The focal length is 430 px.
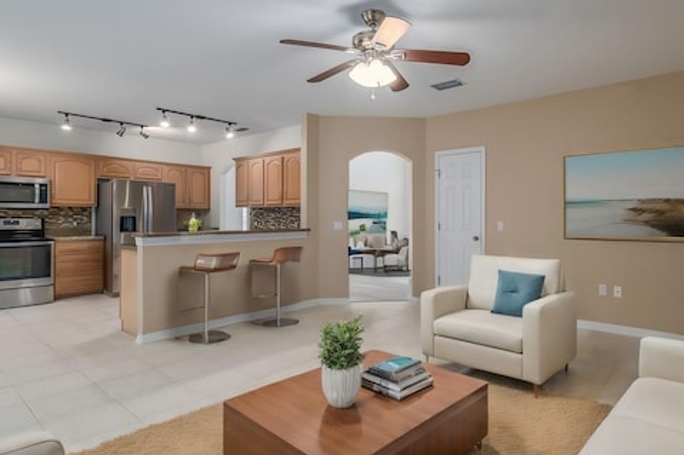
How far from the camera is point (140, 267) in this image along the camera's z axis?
14.0 ft

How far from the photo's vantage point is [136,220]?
6953 mm

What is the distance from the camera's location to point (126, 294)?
15.1 feet

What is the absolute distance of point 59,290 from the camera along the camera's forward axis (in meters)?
6.41

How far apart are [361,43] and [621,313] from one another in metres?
3.83

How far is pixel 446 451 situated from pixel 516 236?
3.69 m

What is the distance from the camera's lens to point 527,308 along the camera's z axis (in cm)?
286

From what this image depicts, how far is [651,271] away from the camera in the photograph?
418cm

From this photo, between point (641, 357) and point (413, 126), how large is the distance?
14.3 ft

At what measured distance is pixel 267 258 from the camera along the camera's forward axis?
5307 mm

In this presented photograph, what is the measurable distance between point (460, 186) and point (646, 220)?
2147mm

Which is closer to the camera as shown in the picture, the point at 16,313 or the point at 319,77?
the point at 319,77

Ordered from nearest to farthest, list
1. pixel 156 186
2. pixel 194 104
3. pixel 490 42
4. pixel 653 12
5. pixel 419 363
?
pixel 419 363
pixel 653 12
pixel 490 42
pixel 194 104
pixel 156 186

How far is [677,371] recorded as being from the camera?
2108mm

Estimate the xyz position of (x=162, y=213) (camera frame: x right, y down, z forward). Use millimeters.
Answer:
(-2972, -250, 7326)

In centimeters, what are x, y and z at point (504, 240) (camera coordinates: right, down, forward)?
(204, 16, 526)

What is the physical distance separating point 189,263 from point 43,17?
2.45 meters

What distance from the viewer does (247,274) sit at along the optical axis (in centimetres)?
514

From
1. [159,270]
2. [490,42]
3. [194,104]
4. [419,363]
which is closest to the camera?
[419,363]

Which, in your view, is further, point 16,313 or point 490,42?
point 16,313

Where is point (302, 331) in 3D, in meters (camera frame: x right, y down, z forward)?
(-0.41, 1.10, 4.64)

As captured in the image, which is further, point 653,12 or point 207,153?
point 207,153

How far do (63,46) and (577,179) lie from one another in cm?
512
